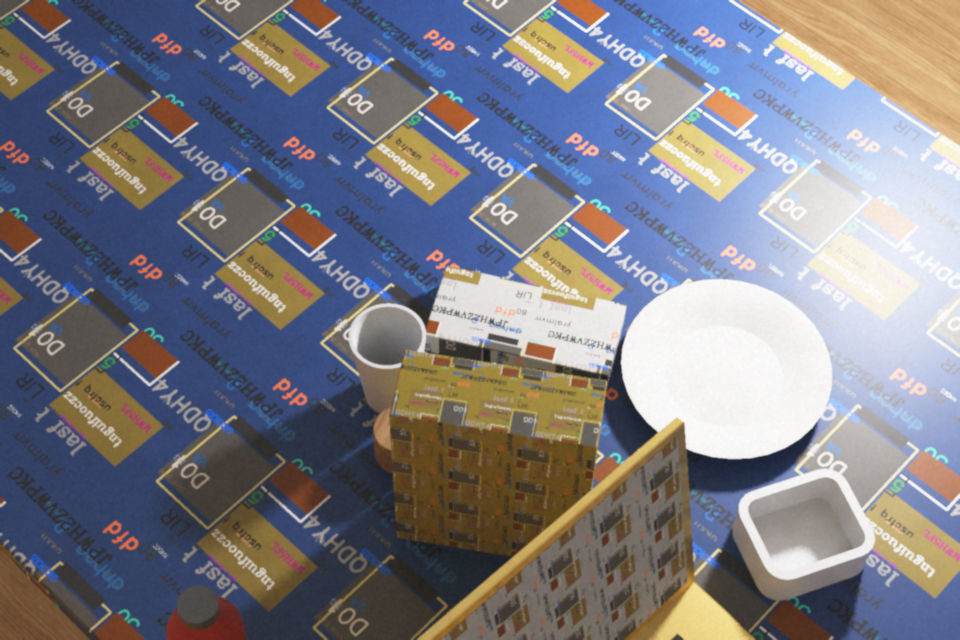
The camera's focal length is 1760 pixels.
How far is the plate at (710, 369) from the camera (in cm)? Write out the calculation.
Physical size ~ 18.7 cm
Opposite edges: (622, 369), (831, 369)
Size in the image = 831 - 622 = 209 px
Depth = focal length * physical size / size in the image = 1760 * 18.7 / 209 = 157.5 cm
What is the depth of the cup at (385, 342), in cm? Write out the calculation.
Physical size ~ 7.4 cm
Opposite edges: (361, 381), (406, 308)
Size in the image = sqrt((406 - 361)**2 + (381 - 308)**2) = 86 px
Depth = focal length * physical size / size in the image = 1760 * 7.4 / 86 = 151.4 cm
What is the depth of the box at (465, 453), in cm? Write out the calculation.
Physical size ~ 15.8 cm
Opposite edges: (391, 442), (593, 473)
Size in the image = sqrt((593 - 391)**2 + (473 - 442)**2) = 204 px
Depth = focal length * physical size / size in the image = 1760 * 15.8 / 204 = 136.3 cm
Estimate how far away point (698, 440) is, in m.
1.54
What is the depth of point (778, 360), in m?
1.60
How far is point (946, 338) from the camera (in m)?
1.62
